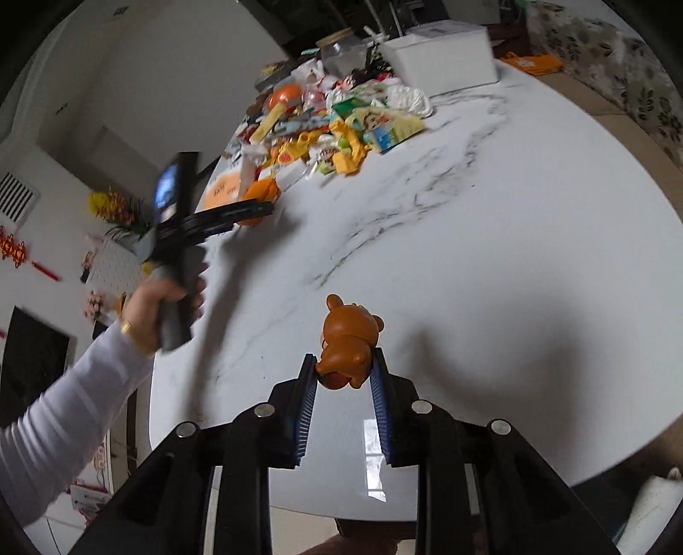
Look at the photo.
please estimate depth for the small brown bear figurine seen at (348, 341)
121 mm.

Any white marble table in view? True or false?
True.

Report the point-to-point distance between pixel (425, 206) and pixel (141, 369).
344 mm.

So how far away from us is pixel (376, 180) in this picture?
287 mm.

